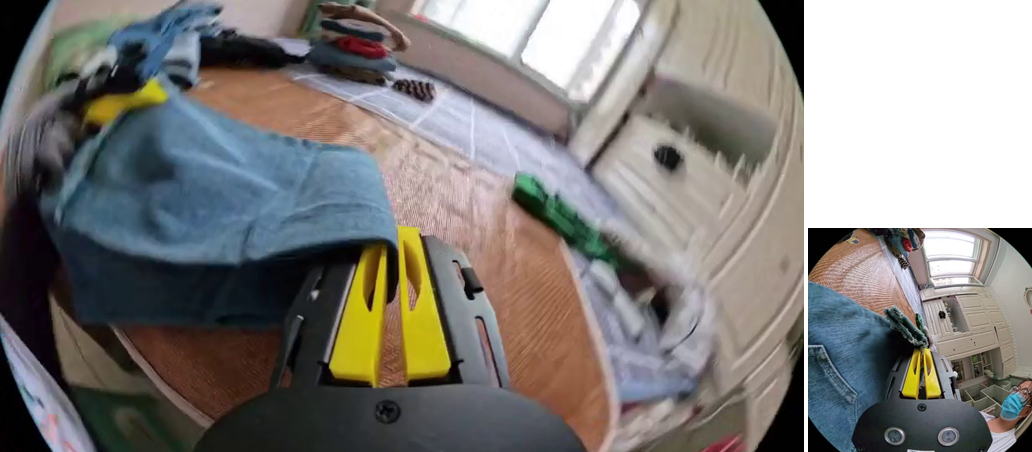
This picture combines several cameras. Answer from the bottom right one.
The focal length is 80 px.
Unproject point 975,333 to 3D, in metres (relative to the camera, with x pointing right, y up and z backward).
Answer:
(1.830, 0.263, -2.160)

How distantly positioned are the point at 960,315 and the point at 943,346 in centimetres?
144.7

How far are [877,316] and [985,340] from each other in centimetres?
297.5

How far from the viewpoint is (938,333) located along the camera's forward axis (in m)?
2.410

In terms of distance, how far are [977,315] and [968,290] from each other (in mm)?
1193

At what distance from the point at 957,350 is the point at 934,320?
49.05 inches

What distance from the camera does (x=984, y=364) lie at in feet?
8.076

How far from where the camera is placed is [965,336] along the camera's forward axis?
7.255 ft

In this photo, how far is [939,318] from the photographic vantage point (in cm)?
253.3

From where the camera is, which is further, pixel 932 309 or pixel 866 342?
pixel 932 309

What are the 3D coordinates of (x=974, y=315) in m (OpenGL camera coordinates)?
(1.939, 0.937, -2.290)

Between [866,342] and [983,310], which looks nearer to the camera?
[866,342]

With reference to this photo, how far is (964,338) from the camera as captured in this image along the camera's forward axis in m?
2.207

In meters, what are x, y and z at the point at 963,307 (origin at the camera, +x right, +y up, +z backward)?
(1.587, 1.242, -2.433)

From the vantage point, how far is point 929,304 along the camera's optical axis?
2.741 meters

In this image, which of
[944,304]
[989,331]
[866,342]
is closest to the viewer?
[866,342]

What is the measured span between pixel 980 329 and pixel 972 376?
1.941m

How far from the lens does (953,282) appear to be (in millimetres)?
2624

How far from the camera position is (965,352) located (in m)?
2.105

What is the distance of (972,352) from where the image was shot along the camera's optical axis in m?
2.053

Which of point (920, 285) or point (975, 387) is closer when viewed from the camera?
point (975, 387)

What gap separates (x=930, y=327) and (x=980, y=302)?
2.433 m

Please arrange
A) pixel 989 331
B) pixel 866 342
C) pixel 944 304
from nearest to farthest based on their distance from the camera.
1. pixel 866 342
2. pixel 989 331
3. pixel 944 304
